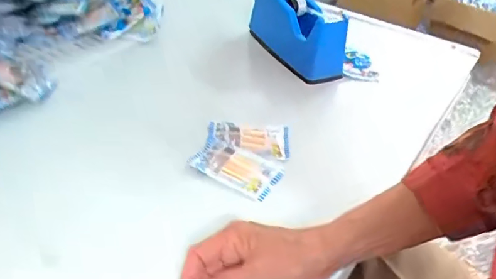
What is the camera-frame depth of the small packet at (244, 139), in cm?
60.6
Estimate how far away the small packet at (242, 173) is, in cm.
55.7
